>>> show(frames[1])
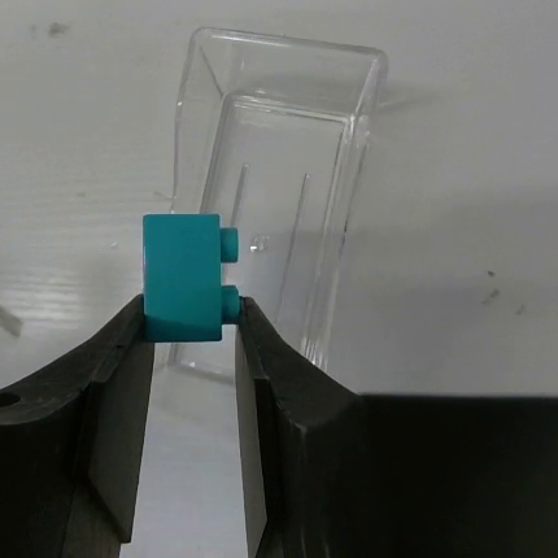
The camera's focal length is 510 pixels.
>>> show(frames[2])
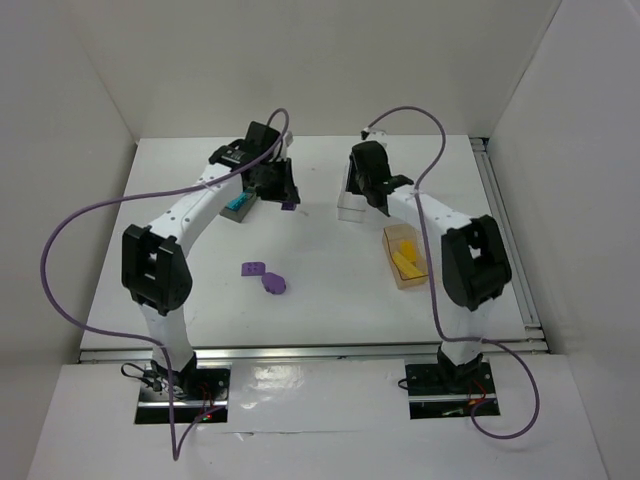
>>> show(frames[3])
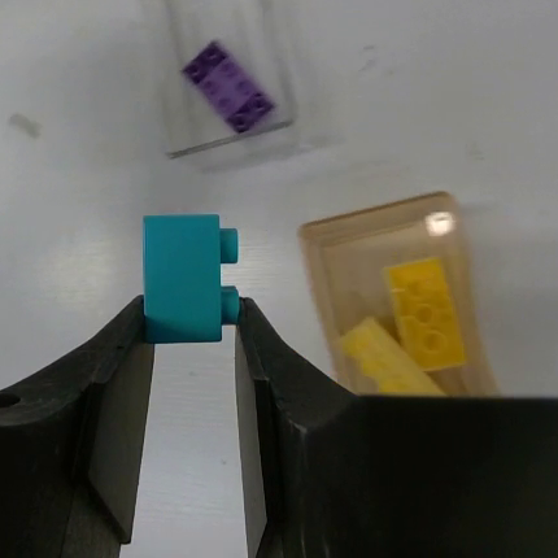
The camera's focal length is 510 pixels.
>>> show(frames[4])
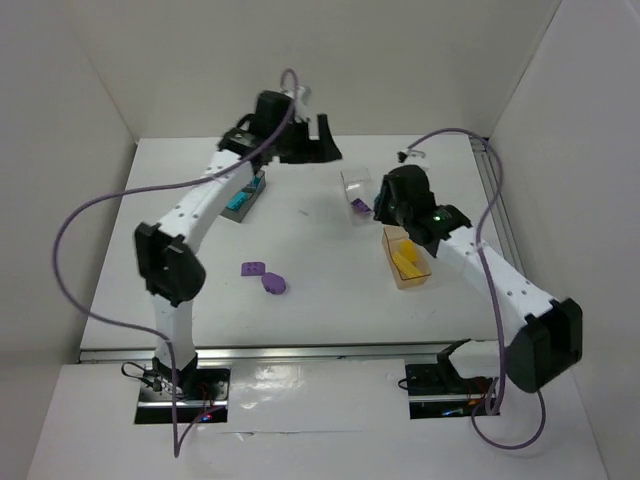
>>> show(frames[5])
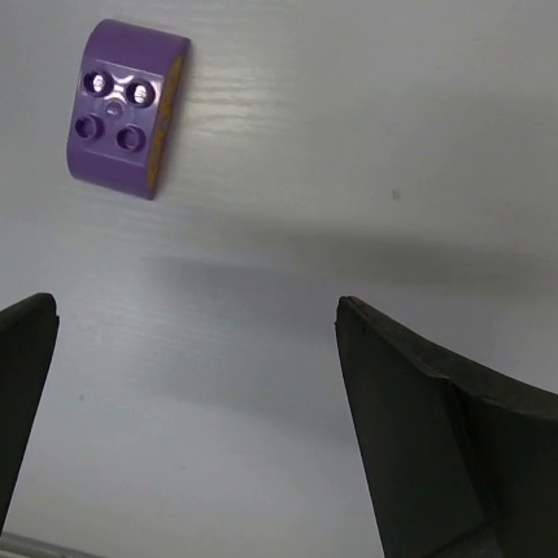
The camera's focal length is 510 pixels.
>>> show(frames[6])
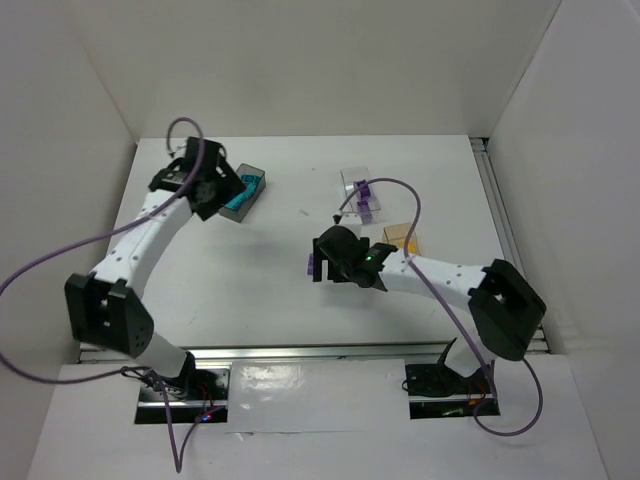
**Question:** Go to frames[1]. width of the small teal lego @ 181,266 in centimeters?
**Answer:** 2.0 centimeters.

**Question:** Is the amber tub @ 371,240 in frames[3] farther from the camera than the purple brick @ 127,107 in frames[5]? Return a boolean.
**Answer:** True

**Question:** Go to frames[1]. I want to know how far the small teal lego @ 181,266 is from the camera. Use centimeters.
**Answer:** 13.0 centimeters.

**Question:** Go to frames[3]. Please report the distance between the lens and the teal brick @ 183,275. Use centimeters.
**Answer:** 13.1 centimeters.

